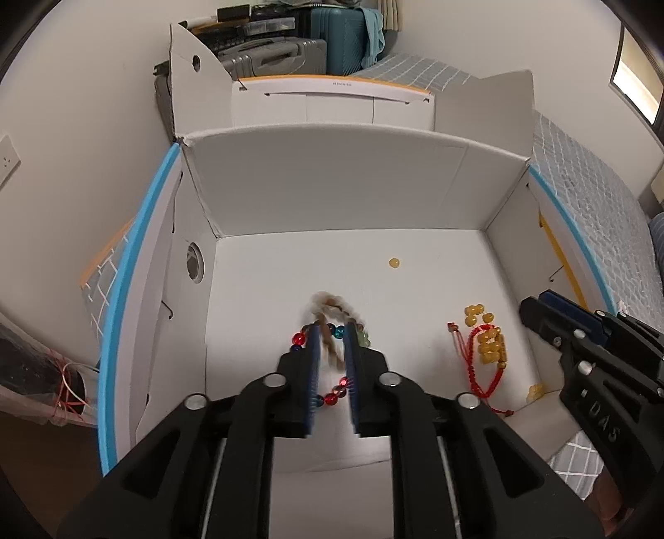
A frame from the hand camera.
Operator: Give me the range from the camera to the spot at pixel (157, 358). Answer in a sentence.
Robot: It's roughly 113 mm from the lens.
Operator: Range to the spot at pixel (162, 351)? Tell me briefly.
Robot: 120 mm or so.
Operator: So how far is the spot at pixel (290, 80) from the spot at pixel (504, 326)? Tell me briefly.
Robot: Roughly 442 mm.
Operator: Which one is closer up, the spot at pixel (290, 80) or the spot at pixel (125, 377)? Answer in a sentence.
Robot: The spot at pixel (125, 377) is nearer the lens.
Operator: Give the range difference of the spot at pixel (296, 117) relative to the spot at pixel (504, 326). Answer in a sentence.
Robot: The gap is 123 mm.
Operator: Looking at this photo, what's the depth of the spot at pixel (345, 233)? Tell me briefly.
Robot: Approximately 261 mm.
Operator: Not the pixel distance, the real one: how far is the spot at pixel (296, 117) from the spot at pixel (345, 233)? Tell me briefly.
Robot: Roughly 226 mm in a straight line.
